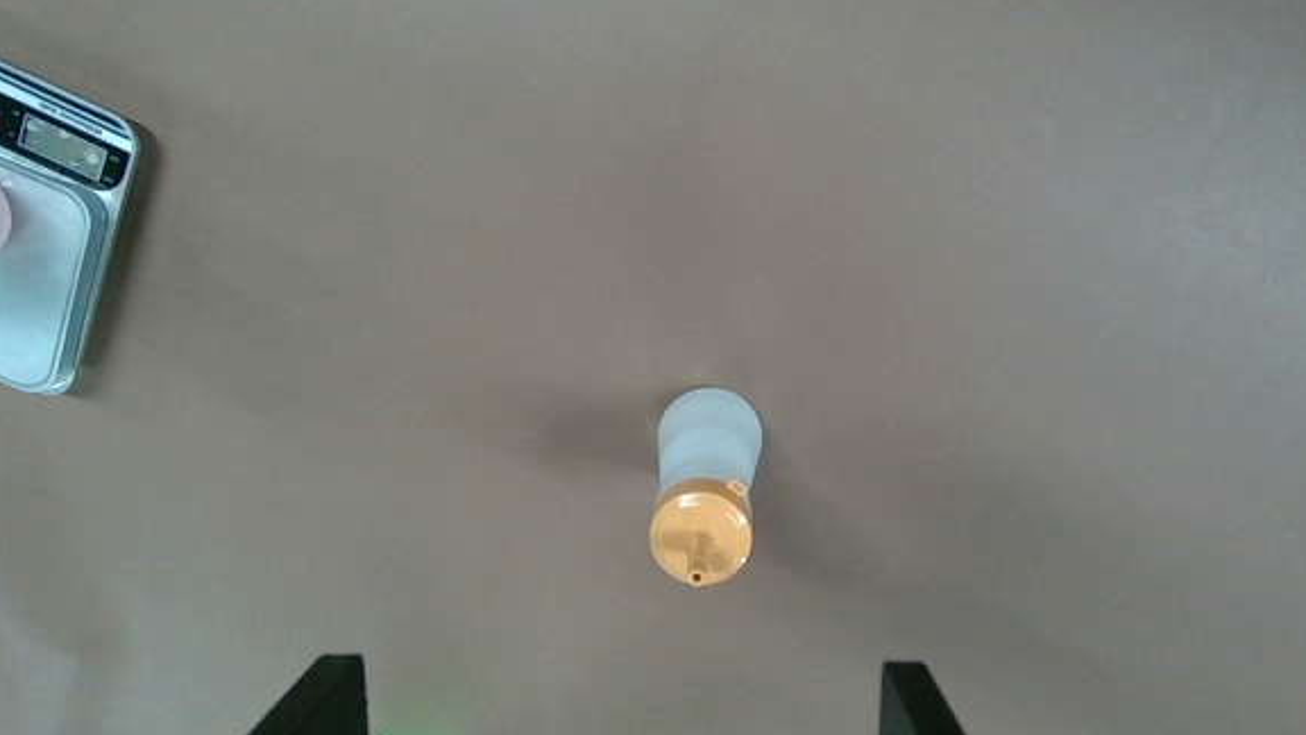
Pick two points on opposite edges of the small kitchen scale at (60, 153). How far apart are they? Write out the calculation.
True size: about 20.2 cm
Edges: (47, 82), (47, 393)
Size in the image = 393 - 82 = 311 px
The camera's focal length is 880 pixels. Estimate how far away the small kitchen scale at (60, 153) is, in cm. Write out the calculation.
Depth = focal length * true size / size in the image = 880 * 20.2 / 311 = 57.2 cm
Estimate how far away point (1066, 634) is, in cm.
62.9
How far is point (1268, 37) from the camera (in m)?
0.52
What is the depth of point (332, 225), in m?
0.58
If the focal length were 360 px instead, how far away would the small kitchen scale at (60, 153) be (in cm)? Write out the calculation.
Depth = focal length * true size / size in the image = 360 * 20.2 / 311 = 23.4 cm
